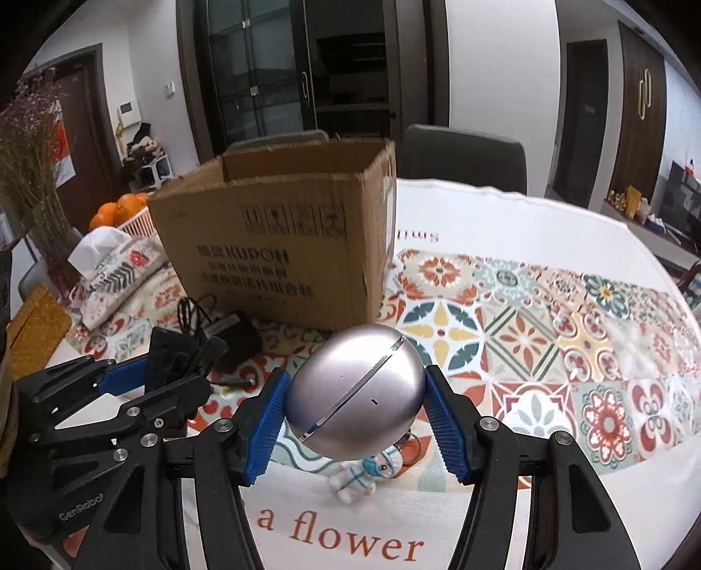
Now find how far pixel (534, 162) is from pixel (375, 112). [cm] about 224.2 cm
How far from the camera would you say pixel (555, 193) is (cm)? about 249.8 cm
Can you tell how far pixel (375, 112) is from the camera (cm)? about 258.7 cm
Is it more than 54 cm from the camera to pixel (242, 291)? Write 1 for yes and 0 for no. 0
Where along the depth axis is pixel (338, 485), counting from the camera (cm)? about 14.9 cm
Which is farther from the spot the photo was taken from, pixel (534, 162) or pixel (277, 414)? pixel (534, 162)
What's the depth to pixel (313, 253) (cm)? about 19.2 cm
